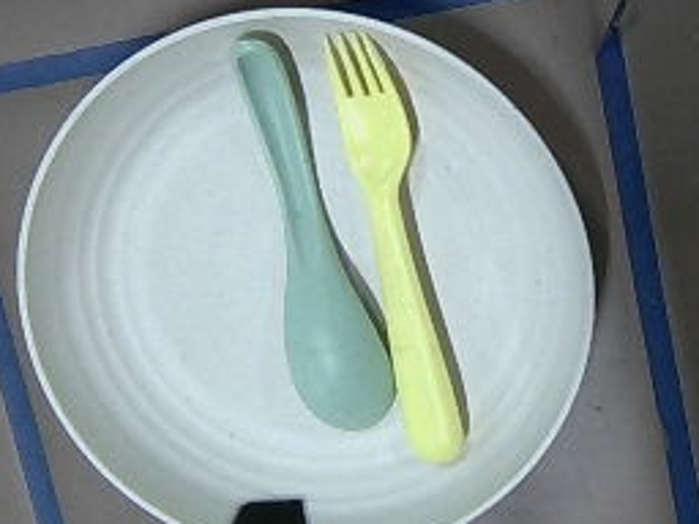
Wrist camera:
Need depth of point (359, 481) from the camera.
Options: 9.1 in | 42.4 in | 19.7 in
19.7 in
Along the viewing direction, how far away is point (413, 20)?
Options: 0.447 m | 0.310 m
0.447 m
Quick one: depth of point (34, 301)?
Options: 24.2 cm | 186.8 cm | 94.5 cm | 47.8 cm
47.8 cm
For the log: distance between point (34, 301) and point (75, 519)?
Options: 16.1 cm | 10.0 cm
10.0 cm
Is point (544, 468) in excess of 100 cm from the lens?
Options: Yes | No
No
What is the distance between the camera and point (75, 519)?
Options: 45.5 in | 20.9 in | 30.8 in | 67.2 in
20.9 in
